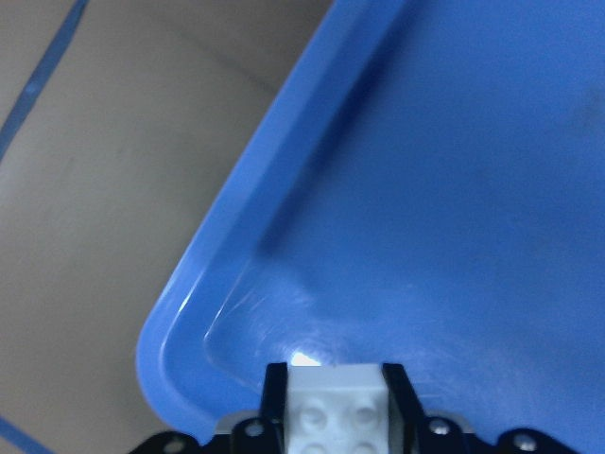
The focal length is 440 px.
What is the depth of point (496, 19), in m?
0.218
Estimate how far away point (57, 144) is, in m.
0.246
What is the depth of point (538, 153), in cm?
21.8
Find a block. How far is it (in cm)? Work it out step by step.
Position in the image: (337, 404)
Edges: (286, 409), (388, 409)
Size in the image = 388 − 286 = 102 px
Physical size ≈ 3.1 cm
Distance = focal length × physical size ÷ size in the image = 440 × 3.1 ÷ 102 = 13.4 cm
